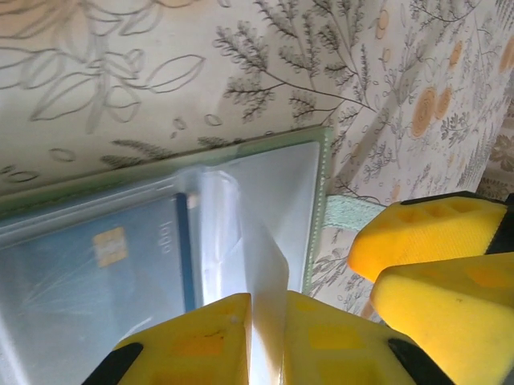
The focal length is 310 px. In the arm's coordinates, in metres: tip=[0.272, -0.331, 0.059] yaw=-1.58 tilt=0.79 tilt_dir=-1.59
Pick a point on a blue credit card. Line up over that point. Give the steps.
Blue credit card: pixel (104, 265)
Spot straight below the gripper: (198, 257)
Error right in the image: about -0.031 m
Error up in the image: about 0.015 m, ignoring height (the point only appears below the landing spot because of the viewpoint)
Image right, in the arm's axes = (cos(yaw), sin(yaw)) = (cos(-1.58), sin(-1.58)) = (-0.009, -1.000)
Image up, in the arm's axes = (-sin(yaw), cos(yaw)) = (1.000, -0.009)
Move = error right * image right + error up * image up = -0.031 * (-0.009, -1.000) + 0.015 * (1.000, -0.009) = (0.015, 0.031) m
Goal = tip + move = (0.272, -0.331) + (0.015, 0.031) = (0.287, -0.300) m
Length of the move = sqrt(0.015^2 + 0.031^2) = 0.034 m
Lined up to begin with (within 0.02 m)? 0.034 >= 0.02, so no
